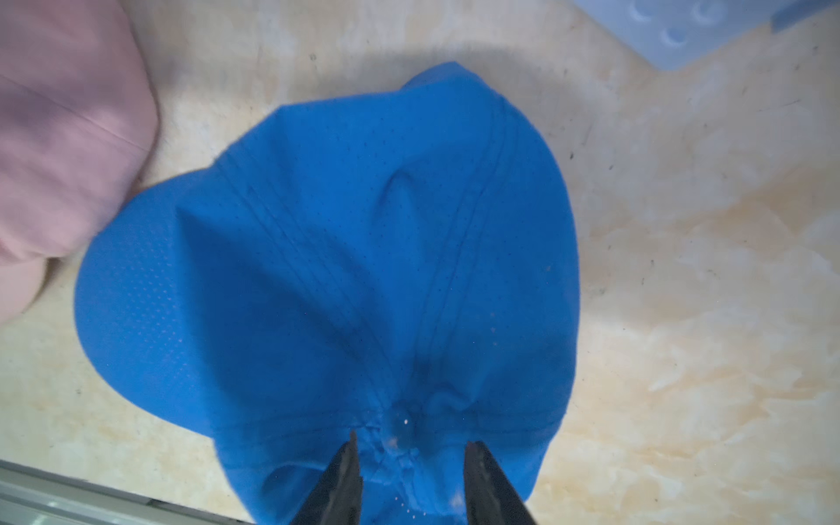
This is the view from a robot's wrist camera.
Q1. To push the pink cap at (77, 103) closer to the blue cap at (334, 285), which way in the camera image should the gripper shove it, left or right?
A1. Right

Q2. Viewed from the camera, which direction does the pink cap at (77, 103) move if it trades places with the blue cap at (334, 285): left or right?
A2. Right

